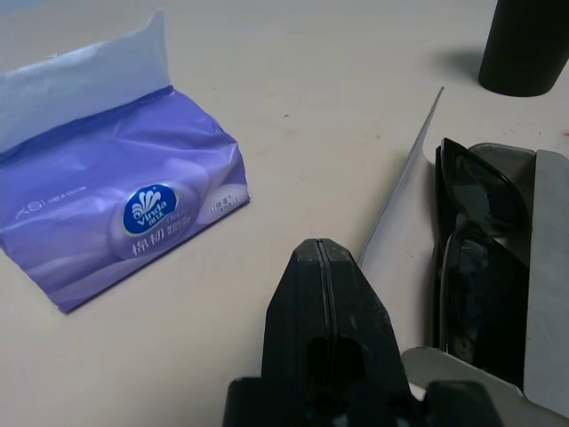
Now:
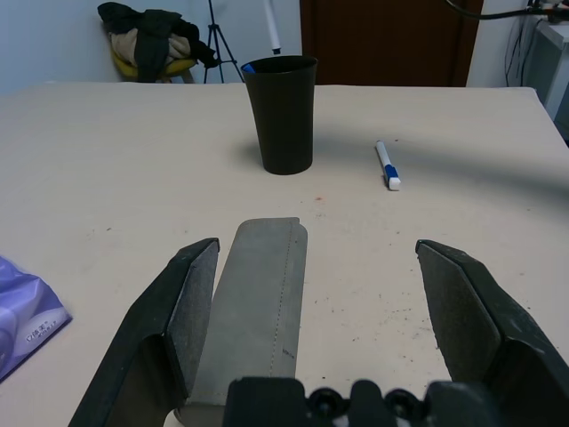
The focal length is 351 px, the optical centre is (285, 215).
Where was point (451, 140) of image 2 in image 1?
out of view
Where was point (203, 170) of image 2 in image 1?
[396, 72]
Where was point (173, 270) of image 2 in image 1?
on the gripper
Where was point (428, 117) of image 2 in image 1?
out of view
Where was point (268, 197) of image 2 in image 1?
[487, 119]
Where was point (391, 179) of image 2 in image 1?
out of view
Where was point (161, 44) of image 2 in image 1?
out of view
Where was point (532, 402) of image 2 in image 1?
on the gripper
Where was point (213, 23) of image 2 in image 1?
out of view
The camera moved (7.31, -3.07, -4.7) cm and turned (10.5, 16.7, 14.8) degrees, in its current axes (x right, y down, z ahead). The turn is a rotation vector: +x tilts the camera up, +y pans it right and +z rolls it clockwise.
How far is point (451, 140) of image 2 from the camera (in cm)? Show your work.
Same point in image 1: out of view, so can't triangulate
Depth by eye: about 43.6 cm
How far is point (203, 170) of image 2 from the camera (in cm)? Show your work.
Same point in image 1: (396, 72)
Lens distortion: small
With the camera's turn undone = (396, 72) rotated by (-10.5, -16.7, -14.8) degrees = (260, 137)
Parallax in x = 260 - 203 = 57 px
Pixels from centre = 260 - 285 = -25 px
Depth = (focal length * move right - pixels from centre * move ahead) / parallax = (351 * 7.31 - (-25) * (-4.7)) / 57 = (2565.81 - 117.5) / 57 = 2448.31 / 57 = 43.0 cm
